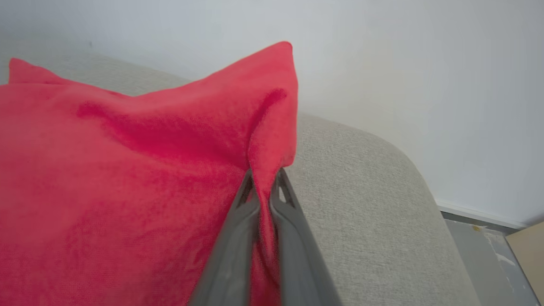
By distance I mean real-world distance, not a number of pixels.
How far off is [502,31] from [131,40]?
0.559 m

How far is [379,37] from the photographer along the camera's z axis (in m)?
0.348

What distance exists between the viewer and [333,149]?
276 millimetres

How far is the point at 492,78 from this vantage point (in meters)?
0.372

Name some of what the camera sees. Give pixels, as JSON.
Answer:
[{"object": "white baseboard", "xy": [479, 214]}]

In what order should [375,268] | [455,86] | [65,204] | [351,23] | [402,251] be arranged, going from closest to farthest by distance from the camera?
[65,204], [375,268], [402,251], [351,23], [455,86]

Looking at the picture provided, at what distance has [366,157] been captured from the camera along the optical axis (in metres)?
0.292

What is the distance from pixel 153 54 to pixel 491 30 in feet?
1.690

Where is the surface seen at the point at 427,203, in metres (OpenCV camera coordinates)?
(0.192, 0.062, 0.277)

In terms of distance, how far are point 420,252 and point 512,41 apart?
0.359m

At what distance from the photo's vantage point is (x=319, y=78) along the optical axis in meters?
0.397

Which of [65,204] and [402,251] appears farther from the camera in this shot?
[402,251]

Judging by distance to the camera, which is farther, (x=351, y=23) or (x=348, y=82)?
(x=348, y=82)

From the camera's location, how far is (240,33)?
0.357 metres

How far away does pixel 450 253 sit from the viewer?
0.743 feet

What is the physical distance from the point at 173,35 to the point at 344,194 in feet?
1.128

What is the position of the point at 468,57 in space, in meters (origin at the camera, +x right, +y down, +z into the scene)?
(0.306, -0.148, 0.355)

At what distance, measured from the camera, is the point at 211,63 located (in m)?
0.391
